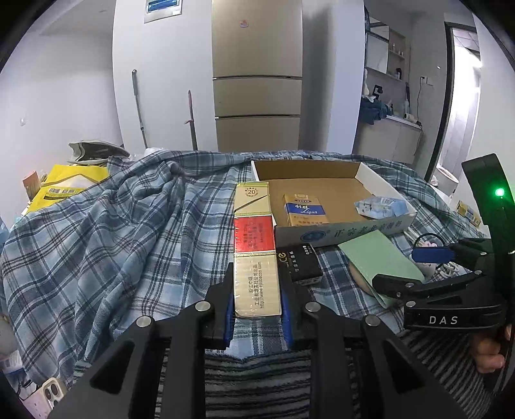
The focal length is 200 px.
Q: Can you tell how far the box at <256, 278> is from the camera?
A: around 9.4 centimeters
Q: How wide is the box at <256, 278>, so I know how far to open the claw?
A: around 2.2 centimeters
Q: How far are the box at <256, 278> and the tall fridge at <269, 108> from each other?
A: around 117.7 centimeters
